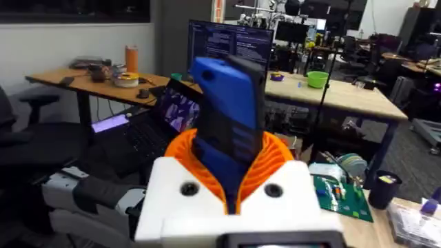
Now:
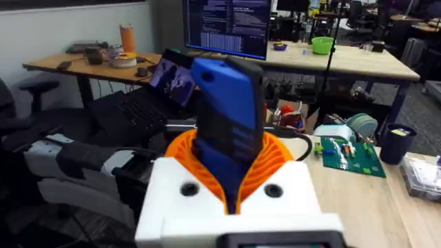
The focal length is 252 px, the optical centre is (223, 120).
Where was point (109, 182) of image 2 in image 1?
[122, 220]
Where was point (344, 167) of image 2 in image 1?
[335, 208]
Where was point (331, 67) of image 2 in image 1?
[325, 102]
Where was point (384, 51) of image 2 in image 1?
[375, 89]
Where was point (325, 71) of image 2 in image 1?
[319, 106]
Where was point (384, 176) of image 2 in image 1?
[371, 221]
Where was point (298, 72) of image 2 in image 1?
[293, 104]
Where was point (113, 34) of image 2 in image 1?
[117, 53]
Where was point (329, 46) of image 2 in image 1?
[323, 81]
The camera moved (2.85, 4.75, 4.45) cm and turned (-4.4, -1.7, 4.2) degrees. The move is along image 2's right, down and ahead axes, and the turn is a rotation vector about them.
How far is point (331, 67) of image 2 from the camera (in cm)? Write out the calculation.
Same point in image 1: (325, 102)
Lens distortion: small
With the camera's turn undone = (325, 102) rotated by (4.4, 1.7, -4.2) degrees = (332, 74)
Parallax in y = 74 − 67 = 7 px, too small to triangulate
Depth ≈ 190.3 cm
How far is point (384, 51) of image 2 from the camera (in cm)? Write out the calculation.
Same point in image 1: (375, 89)
Lens distortion: small
With the camera's turn undone = (375, 89) rotated by (4.4, 1.7, -4.2) degrees = (384, 57)
Parallax in y = 57 − 51 = 6 px, too small to triangulate
Depth ≈ 248.0 cm
